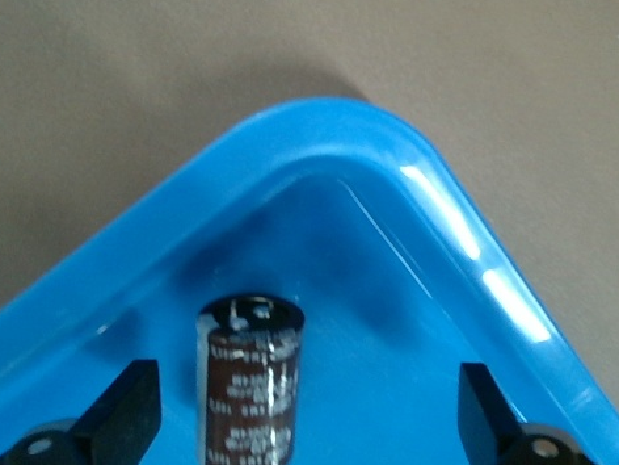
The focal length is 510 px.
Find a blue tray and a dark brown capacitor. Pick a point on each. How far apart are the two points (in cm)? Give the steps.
Blue tray: pixel (324, 205), depth: about 15.2 cm
Dark brown capacitor: pixel (251, 332), depth: about 13.6 cm
Difference across the image: about 3.9 cm
Depth difference = 15.2 - 13.6 = 1.6 cm
Distance = sqrt(difference across the image^2 + depth difference^2) = sqrt(3.9^2 + 1.6^2) = 4.2 cm
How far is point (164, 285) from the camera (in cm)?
15.2
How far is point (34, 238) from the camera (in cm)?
14.6
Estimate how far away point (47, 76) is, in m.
0.14
